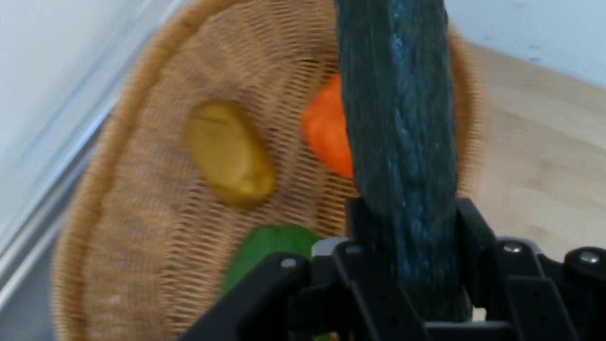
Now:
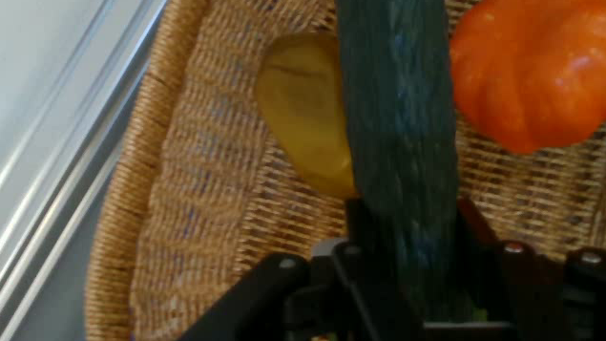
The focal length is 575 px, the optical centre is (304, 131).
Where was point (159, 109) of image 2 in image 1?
[117, 140]
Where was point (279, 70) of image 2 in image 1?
[197, 117]
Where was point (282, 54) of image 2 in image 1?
[201, 108]
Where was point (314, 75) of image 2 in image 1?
[219, 120]
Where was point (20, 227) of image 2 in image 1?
out of view
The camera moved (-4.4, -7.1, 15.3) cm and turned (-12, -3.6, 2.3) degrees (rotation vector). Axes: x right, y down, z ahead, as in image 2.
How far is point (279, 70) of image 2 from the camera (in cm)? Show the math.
In image 1: (197, 117)
Lens distortion: small
Corrected for the turn = (197, 117) rotated by (12, 3.6, -2.3) degrees = (229, -1)
Disparity in y = -1 − 70 = -71 px
Pixels from centre = -1 − 131 = -132 px
Depth = (focal length × move down − pixels from centre × move ahead) / disparity = (575 × (-7.1) − (-132) × 15.3) / (-71) = (-4082.5 − (-2019.6)) / (-71) = -2062.9 / (-71) = 29.1 cm
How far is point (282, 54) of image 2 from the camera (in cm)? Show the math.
In image 1: (201, 108)
Lens distortion: small
Corrected for the turn = (201, 108) rotated by (12, 3.6, -2.3) degrees = (232, -11)
Disparity in y = -11 − 54 = -65 px
Pixels from centre = -11 − 131 = -142 px
Depth = (focal length × move down − pixels from centre × move ahead) / disparity = (575 × (-7.1) − (-142) × 15.3) / (-65) = (-4082.5 − (-2172.6)) / (-65) = -1909.9 / (-65) = 29.4 cm
